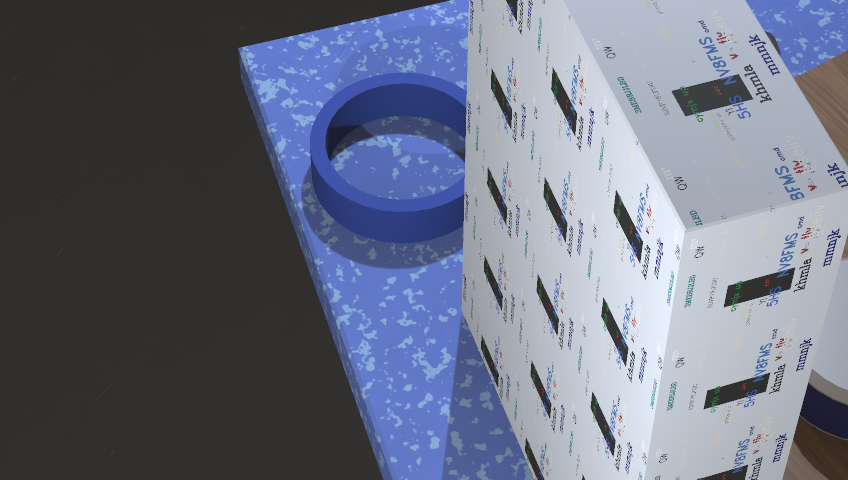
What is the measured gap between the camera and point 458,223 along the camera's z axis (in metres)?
0.959

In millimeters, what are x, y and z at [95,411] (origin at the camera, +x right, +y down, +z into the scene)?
(-329, 172, 1971)

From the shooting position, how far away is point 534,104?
0.717 m

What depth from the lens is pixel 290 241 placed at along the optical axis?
2107 millimetres

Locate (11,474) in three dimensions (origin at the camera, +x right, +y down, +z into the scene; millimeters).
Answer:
(-403, 229, 1925)

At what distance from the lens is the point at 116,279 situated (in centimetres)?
207.5

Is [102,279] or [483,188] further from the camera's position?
[102,279]

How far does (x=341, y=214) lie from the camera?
3.140ft

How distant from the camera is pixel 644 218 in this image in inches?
24.66

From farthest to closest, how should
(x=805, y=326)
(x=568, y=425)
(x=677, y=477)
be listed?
(x=568, y=425) > (x=677, y=477) > (x=805, y=326)

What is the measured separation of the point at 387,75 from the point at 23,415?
1078mm

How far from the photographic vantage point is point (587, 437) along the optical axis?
30.06 inches

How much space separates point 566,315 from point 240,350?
4.250ft

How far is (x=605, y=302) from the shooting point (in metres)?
0.693

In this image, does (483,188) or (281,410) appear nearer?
(483,188)

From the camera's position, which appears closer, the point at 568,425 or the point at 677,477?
the point at 677,477

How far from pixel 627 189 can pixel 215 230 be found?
4.950ft

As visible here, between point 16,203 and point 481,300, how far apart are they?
1344 millimetres

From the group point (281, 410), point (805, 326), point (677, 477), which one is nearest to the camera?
point (805, 326)

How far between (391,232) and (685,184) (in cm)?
36.1

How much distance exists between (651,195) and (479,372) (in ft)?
1.012

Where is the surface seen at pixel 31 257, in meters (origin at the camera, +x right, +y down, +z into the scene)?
(-0.417, 0.019, 2.094)

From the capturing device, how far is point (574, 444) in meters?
0.786
